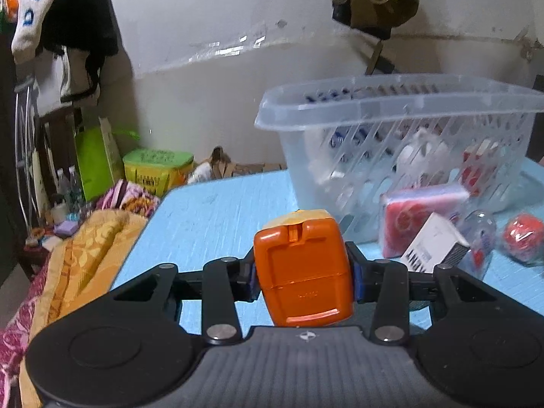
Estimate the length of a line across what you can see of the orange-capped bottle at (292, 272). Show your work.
Real size ≈ 3.6 cm
Edges: (258, 281), (348, 258)
Apparent size = √((348 - 258)² + (281 - 258)²) = 93 px
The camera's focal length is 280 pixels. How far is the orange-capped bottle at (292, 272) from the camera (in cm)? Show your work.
Distance from the camera = focal length · real size / apparent size = 280 · 3.6 / 93 = 10.8 cm
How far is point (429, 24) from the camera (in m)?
0.884
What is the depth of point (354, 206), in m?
0.221
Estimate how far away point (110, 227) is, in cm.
68.6
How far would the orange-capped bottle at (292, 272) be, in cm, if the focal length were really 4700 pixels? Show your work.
Distance from the camera = focal length · real size / apparent size = 4700 · 3.6 / 93 = 181.9 cm
